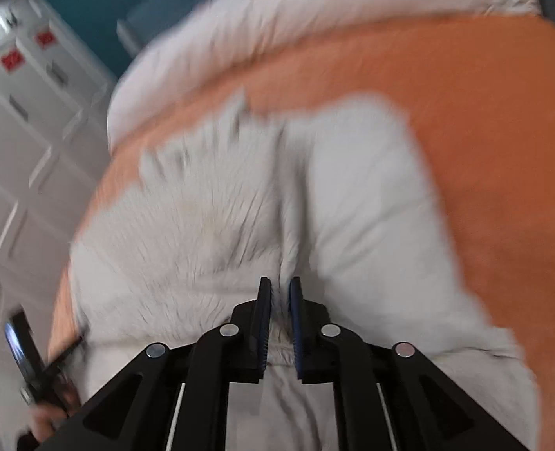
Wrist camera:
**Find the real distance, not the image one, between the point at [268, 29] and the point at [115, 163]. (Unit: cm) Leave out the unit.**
66.6

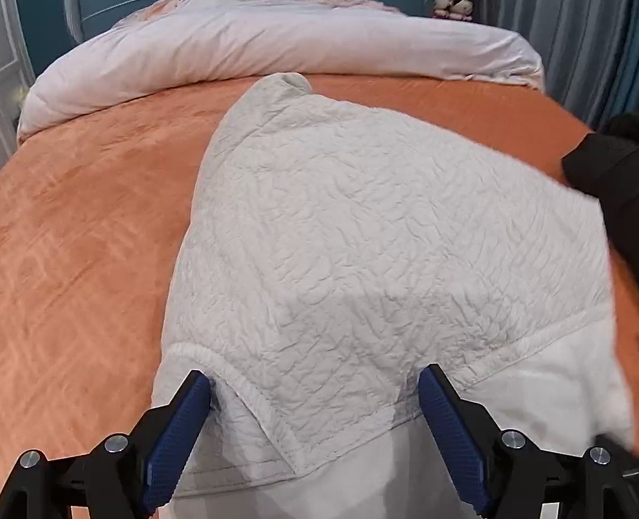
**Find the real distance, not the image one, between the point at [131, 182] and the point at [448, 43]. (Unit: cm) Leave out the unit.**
87.8

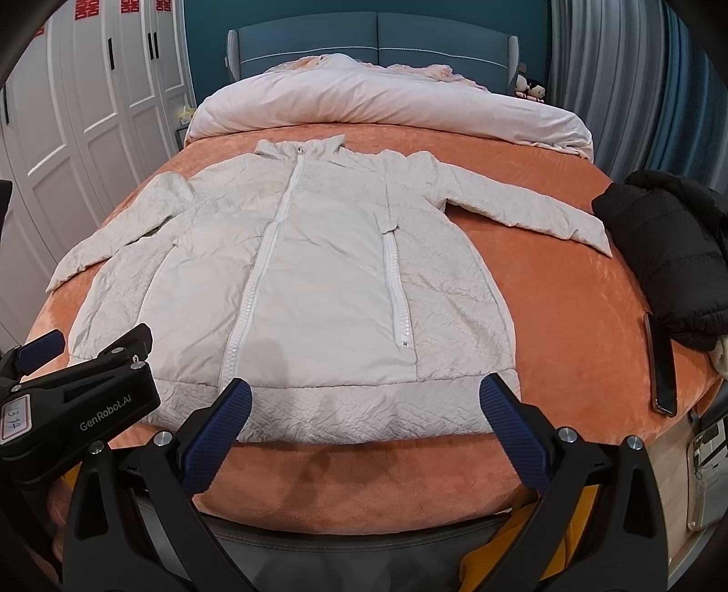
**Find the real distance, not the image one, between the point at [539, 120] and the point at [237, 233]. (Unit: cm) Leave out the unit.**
113.2

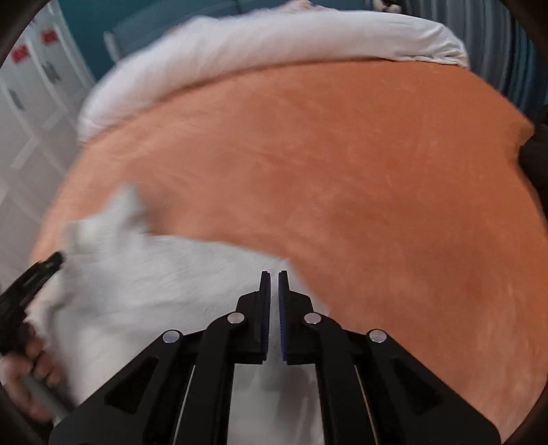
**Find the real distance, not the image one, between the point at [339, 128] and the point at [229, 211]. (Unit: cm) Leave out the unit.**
18.4

